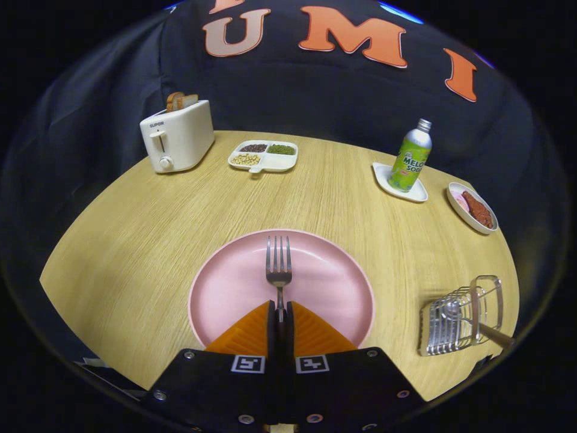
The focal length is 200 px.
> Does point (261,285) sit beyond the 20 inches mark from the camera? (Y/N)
N
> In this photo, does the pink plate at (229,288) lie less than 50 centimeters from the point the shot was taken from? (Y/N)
Y
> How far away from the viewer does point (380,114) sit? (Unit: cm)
Roughly 53.4 centimeters.
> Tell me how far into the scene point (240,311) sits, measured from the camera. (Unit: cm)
18.7 centimeters.
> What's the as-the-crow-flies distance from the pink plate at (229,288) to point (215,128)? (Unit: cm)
I'd say 81.6 centimeters.
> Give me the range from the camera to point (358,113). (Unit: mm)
The depth is 560 millimeters.
